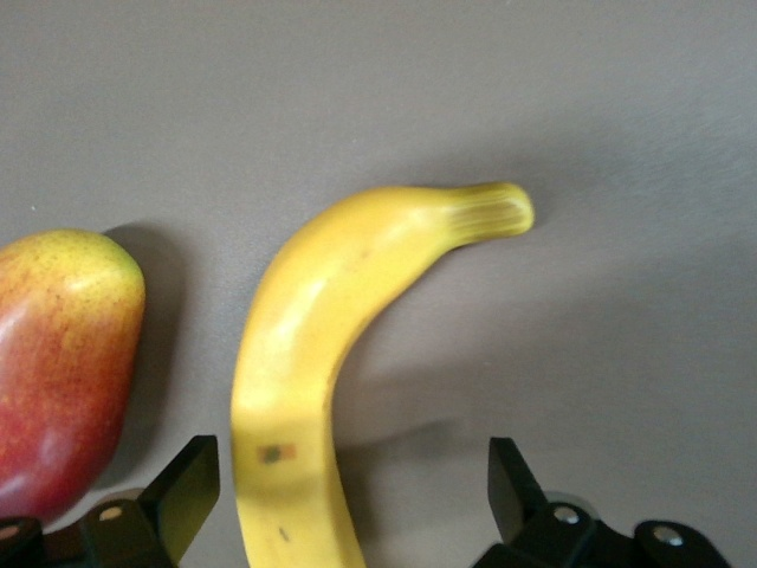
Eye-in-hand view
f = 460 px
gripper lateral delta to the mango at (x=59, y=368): 9.1 cm to the left
